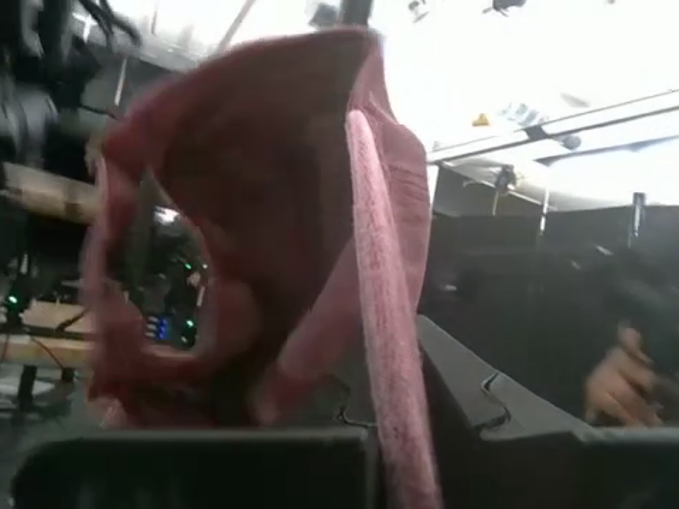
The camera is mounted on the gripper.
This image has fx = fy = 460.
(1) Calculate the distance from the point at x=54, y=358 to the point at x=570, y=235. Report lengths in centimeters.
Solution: 209.2 cm.
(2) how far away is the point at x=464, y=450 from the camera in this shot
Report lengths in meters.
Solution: 0.062 m.
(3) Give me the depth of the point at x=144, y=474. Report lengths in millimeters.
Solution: 36 mm.
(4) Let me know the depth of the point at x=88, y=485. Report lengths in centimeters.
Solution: 3.7 cm.
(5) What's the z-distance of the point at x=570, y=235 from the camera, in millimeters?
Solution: 1996 mm.
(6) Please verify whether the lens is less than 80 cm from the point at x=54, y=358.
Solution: No.
